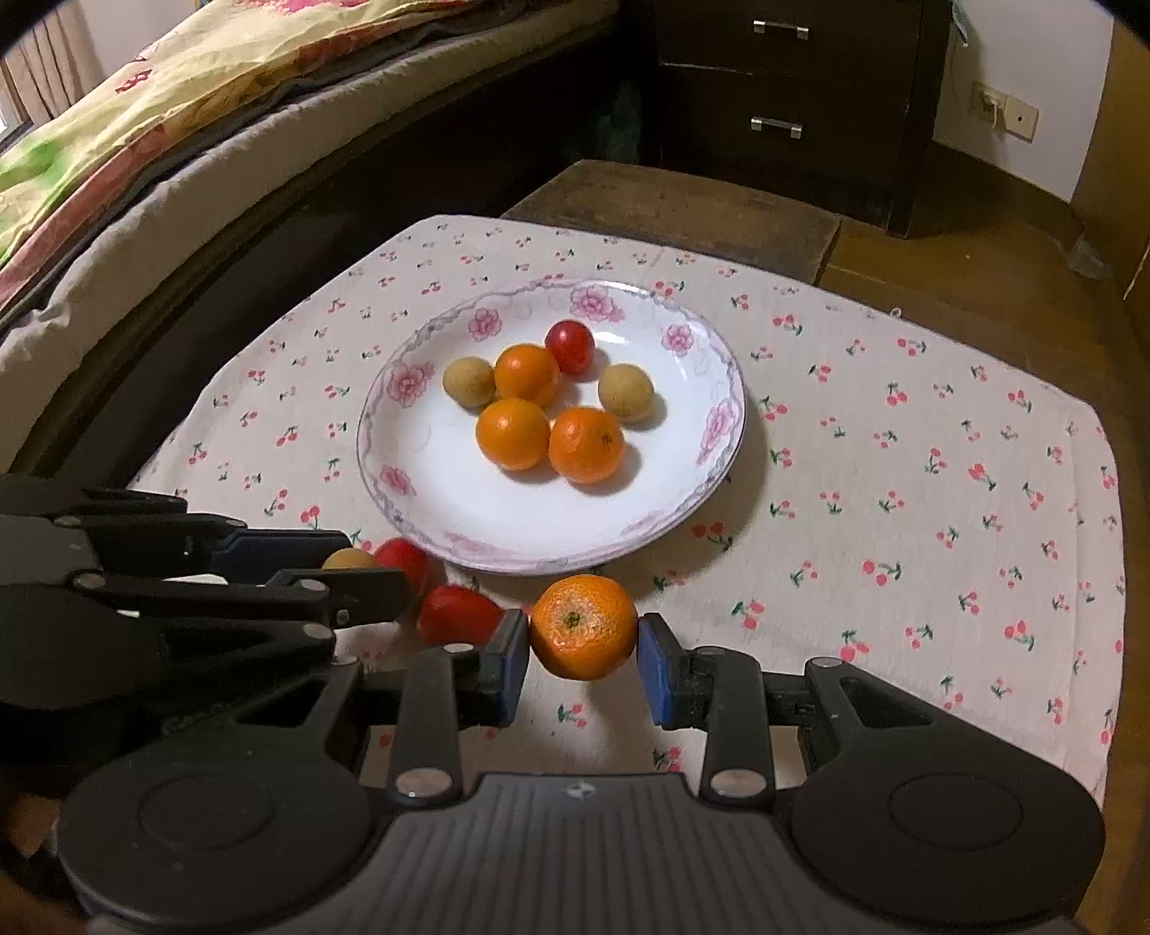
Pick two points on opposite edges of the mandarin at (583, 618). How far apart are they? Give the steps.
Real size ~ 2.9 cm
Edges: (583, 575), (583, 681)
Size in pixels = 681 - 575 = 106 px
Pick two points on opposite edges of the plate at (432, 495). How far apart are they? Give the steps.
Real size ~ 18.0 cm
Edges: (363, 480), (741, 374)
Size in pixels = sqrt((741 - 363)**2 + (480 - 374)**2) = 393 px
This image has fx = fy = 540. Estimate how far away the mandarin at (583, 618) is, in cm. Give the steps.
Depth = focal length * real size / size in pixels = 540 * 2.9 / 106 = 14.8 cm
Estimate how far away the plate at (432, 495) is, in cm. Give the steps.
Depth = focal length * real size / size in pixels = 540 * 18.0 / 393 = 24.7 cm
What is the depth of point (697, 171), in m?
0.88
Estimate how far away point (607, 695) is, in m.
0.20
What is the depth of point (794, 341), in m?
0.29
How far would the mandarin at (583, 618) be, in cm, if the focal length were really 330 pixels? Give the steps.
Depth = focal length * real size / size in pixels = 330 * 2.9 / 106 = 9.0 cm
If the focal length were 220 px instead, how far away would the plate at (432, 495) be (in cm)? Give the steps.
Depth = focal length * real size / size in pixels = 220 * 18.0 / 393 = 10.1 cm
